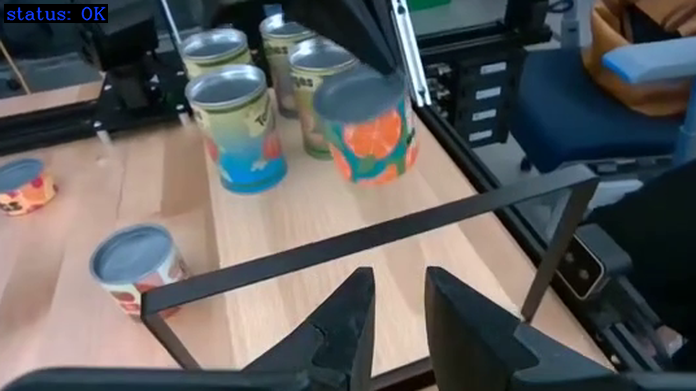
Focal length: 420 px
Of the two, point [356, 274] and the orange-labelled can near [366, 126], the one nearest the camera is point [356, 274].
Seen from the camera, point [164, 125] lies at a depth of 23 inches.
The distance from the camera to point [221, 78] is 15 inches.
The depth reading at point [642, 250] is 23 inches.
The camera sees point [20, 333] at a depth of 14 inches.
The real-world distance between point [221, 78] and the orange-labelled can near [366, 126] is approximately 7 inches.
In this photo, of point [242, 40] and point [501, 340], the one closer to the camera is point [501, 340].
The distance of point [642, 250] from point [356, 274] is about 25 inches.
